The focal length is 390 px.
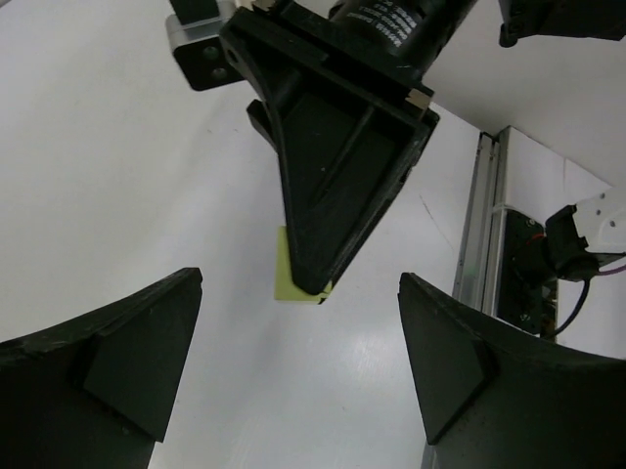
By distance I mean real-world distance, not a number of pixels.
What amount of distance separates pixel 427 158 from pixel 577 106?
0.286 metres

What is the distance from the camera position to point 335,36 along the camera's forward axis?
0.165 metres

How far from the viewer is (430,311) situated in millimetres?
111

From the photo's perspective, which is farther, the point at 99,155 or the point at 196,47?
the point at 99,155

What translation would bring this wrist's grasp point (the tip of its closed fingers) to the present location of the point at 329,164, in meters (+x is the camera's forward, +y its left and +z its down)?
(0.015, -0.013, -0.048)

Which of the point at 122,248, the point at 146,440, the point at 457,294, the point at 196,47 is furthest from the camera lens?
the point at 457,294

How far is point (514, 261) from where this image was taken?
586mm

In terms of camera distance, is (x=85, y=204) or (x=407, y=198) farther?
(x=407, y=198)

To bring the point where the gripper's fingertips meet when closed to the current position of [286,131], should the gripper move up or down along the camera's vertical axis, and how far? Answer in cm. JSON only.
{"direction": "up", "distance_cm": 6.3}

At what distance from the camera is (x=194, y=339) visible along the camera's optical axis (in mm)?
407

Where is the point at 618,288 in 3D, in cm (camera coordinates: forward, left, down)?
(66.6, -53.5, 8.9)

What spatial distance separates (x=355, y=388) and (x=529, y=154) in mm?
559

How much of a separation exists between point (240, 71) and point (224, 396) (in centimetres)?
32.9

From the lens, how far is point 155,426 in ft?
0.367

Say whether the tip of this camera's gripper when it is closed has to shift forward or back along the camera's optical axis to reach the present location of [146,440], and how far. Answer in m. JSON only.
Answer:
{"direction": "back", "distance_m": 0.043}

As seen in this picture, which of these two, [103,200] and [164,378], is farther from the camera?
[103,200]

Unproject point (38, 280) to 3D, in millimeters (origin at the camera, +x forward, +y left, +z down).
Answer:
(379, 274, 43)

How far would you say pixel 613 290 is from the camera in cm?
66.0

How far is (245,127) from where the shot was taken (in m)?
0.535

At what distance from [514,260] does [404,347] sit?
0.241 metres

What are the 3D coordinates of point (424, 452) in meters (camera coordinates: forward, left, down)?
(0.443, -0.130, 0.250)

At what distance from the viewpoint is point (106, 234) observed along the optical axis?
0.418 m

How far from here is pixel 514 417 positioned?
0.215 feet

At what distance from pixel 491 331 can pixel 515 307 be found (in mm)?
538

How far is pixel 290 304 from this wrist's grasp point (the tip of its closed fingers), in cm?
31.5

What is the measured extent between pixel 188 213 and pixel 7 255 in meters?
0.181

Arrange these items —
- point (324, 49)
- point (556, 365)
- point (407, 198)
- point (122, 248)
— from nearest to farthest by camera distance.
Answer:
1. point (556, 365)
2. point (324, 49)
3. point (122, 248)
4. point (407, 198)
